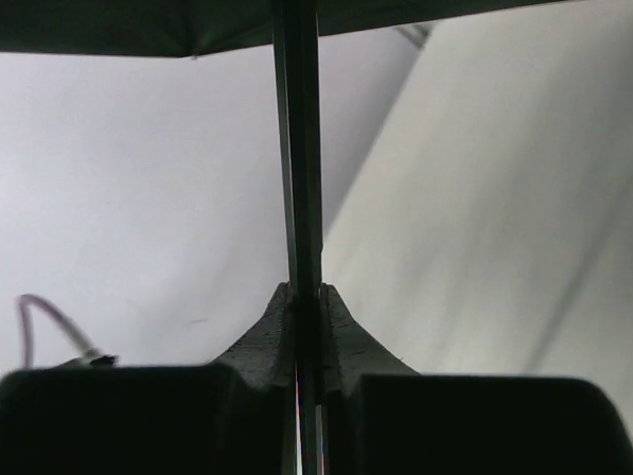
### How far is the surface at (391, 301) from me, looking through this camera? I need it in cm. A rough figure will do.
50

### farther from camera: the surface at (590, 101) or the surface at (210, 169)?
surface at (210, 169)

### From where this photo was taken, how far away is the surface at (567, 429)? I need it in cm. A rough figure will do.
3

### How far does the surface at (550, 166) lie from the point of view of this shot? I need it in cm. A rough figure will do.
39

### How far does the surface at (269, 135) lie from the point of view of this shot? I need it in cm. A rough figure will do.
66

